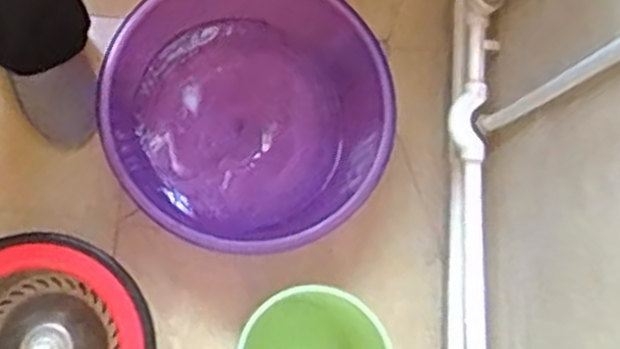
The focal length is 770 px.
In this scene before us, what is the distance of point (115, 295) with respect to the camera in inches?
31.87

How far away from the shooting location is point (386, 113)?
1029 mm

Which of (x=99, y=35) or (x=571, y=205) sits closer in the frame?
(x=571, y=205)

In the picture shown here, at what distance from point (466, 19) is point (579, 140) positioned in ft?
0.91

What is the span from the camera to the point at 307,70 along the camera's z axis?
3.522 feet

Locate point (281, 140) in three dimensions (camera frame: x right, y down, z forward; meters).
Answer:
(-0.040, -0.048, 1.052)

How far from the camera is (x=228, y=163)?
1.04 m

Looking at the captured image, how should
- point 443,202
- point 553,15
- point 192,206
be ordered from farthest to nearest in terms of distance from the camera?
point 443,202 → point 192,206 → point 553,15

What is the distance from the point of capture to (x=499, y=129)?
0.92 metres

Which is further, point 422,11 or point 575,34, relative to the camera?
point 422,11

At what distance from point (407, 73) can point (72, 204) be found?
1.733 feet

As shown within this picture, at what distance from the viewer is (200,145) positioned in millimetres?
1045

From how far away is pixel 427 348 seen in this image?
3.461ft

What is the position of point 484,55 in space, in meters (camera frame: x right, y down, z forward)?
(0.212, -0.148, 0.967)

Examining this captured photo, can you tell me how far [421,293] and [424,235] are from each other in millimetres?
80

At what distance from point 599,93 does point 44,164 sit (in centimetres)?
69.5

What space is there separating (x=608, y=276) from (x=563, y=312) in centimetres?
8.8

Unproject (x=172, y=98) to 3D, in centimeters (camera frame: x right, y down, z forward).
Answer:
(-19.3, -10.7, 106.1)

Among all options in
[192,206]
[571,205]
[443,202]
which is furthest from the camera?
[443,202]

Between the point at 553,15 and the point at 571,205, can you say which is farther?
the point at 553,15

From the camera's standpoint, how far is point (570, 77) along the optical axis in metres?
0.78

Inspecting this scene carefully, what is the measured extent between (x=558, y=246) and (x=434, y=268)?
0.32m

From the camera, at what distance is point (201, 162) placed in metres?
1.04
